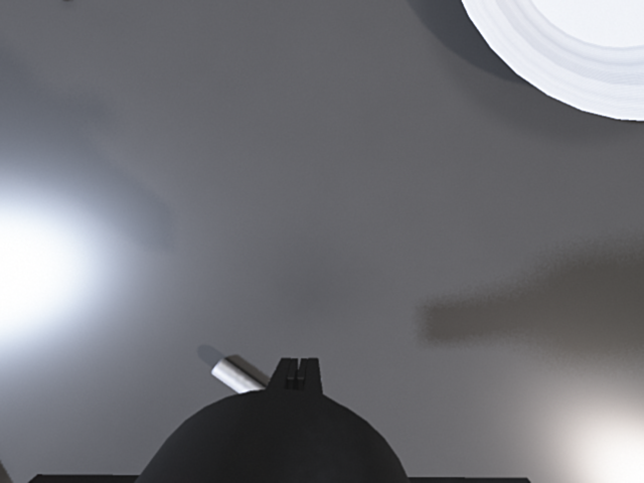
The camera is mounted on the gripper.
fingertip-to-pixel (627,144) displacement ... right 17 cm, up 10 cm and forward 7 cm
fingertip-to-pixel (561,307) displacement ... right 14 cm, up 2 cm and forward 6 cm
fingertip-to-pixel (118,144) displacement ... left 10 cm, up 10 cm and forward 6 cm
